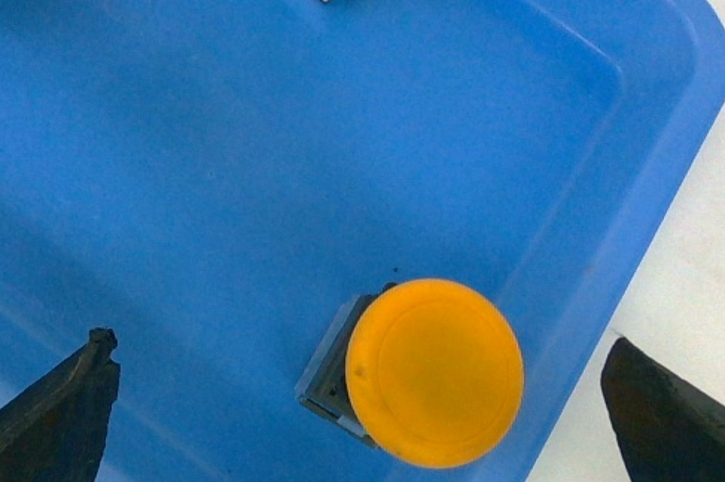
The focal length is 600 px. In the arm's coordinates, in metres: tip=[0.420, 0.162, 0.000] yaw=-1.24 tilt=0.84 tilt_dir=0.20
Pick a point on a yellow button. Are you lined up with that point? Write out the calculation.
Yellow button: pixel (433, 372)
Where the gripper would land if lowered vertically: (339, 371)
Offset right in the picture ≈ 0.019 m
Offset up in the picture ≈ 0.000 m
Picture right, in the arm's axes = (cos(yaw), sin(yaw)) = (cos(-1.24), sin(-1.24)) = (0.325, -0.946)
Picture up, in the arm's axes = (-sin(yaw), cos(yaw)) = (0.946, 0.325)
Move = offset right · picture right + offset up · picture up = 0.019 · (0.325, -0.946) + 0.000 · (0.946, 0.325) = (0.006, -0.018) m
Goal = tip + move = (0.420, 0.162) + (0.006, -0.018) = (0.426, 0.144) m
Distance to move = √(0.006² + (-0.018)²) = 0.019 m
Lined up (within 0.02 m)? 0.019 < 0.02, so yes
